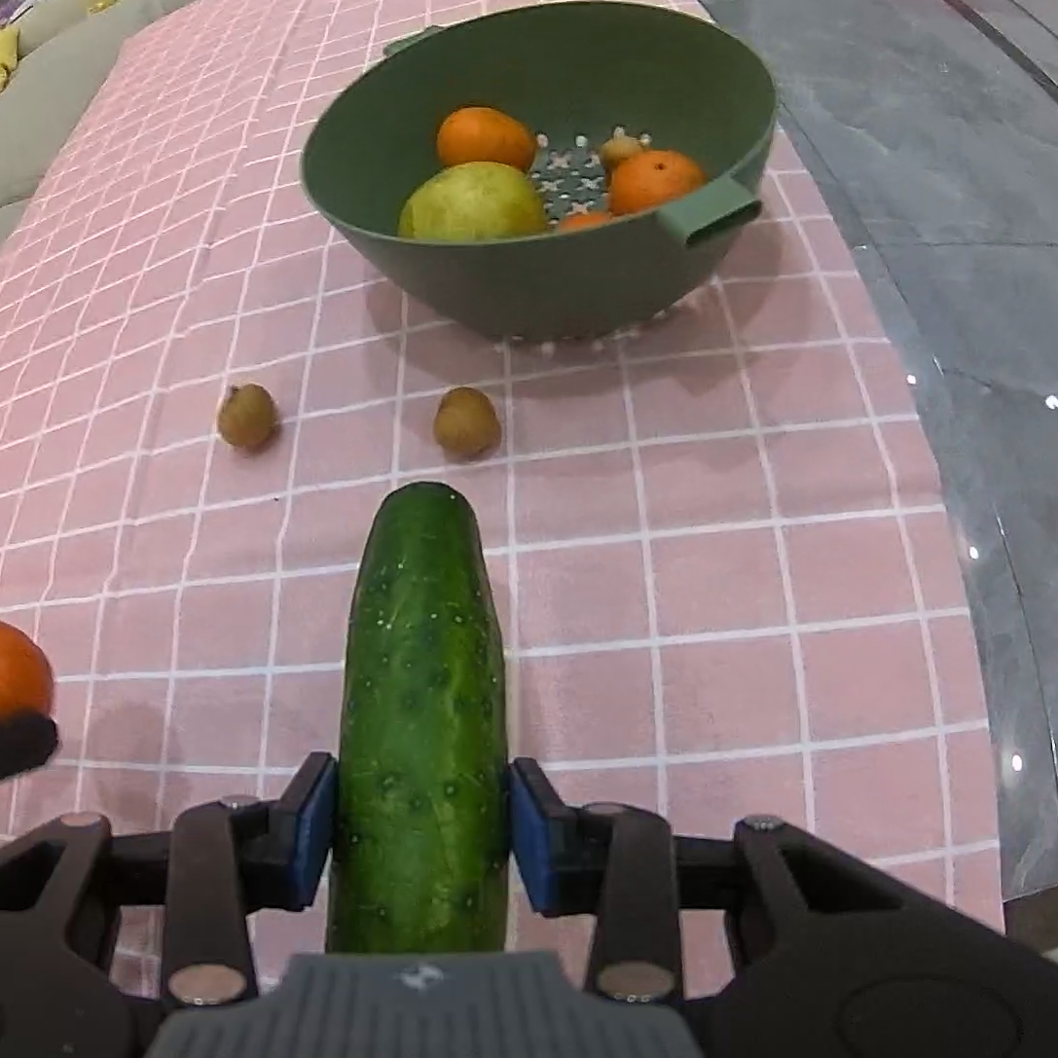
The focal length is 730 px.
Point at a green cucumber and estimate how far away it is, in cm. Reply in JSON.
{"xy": [423, 706], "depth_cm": 13.2}
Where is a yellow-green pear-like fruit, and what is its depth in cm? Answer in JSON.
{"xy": [470, 200], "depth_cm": 25.3}
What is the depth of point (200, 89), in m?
0.532
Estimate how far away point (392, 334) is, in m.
0.320
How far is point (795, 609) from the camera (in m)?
0.220
